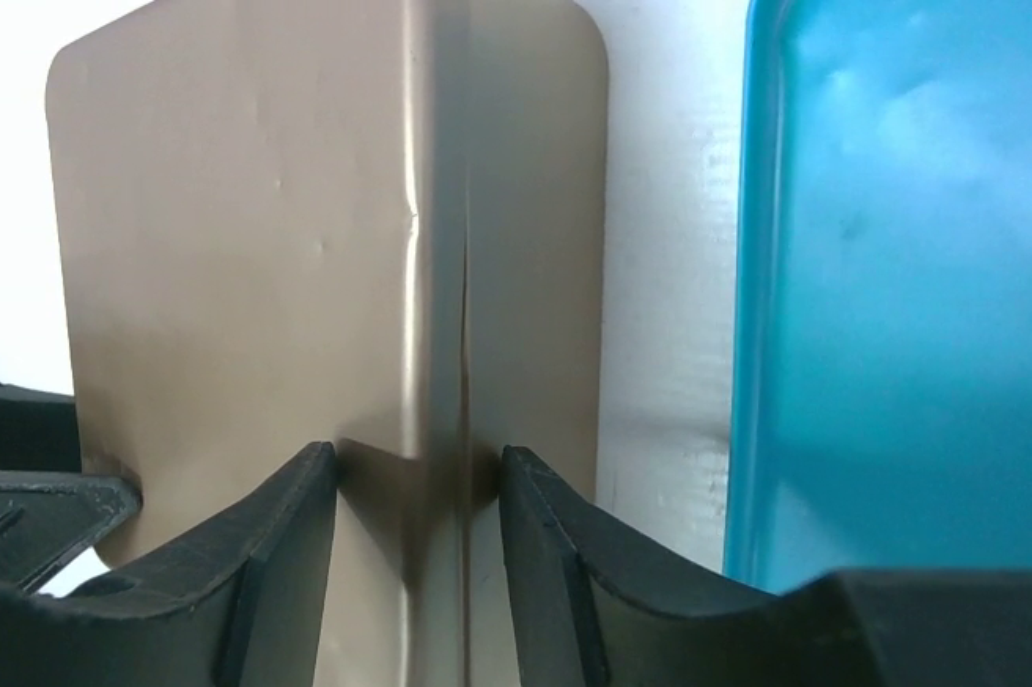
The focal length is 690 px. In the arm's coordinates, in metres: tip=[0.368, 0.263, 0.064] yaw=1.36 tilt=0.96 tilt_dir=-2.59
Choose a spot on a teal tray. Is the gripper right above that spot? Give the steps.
Teal tray: at (919, 389)
Where the gripper would land: (416, 459)
Offset right in the picture ≈ 0.081 m
Offset up in the picture ≈ 0.020 m
Picture right, in the arm's axes = (cos(yaw), sin(yaw)) = (cos(1.36), sin(1.36)) = (0.209, 0.978)
Picture up, in the arm's axes = (-sin(yaw), cos(yaw)) = (-0.978, 0.209)
Move = offset right × picture right + offset up × picture up = 0.081 × (0.209, 0.978) + 0.020 × (-0.978, 0.209) = (-0.003, 0.083) m
Goal = tip + move = (0.368, 0.263) + (-0.003, 0.083) = (0.365, 0.346) m
Length of the move = √((-0.003)² + 0.083²) = 0.083 m
Lined up (within 0.02 m)? 0.083 ≥ 0.02, so no
